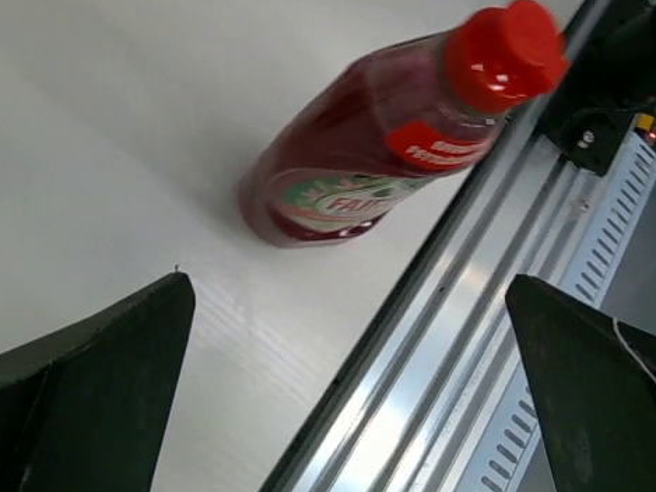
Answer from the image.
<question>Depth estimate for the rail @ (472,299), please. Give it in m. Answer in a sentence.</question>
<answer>Along the camera's viewing axis, the rail @ (472,299) is 0.360 meters out.</answer>
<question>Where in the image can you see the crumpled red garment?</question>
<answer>I don't see the crumpled red garment anywhere in the frame.</answer>
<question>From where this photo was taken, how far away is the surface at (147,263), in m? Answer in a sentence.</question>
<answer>The image puts the surface at (147,263) at a depth of 0.296 meters.</answer>
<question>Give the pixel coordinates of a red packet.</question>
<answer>I can't see the red packet here.</answer>
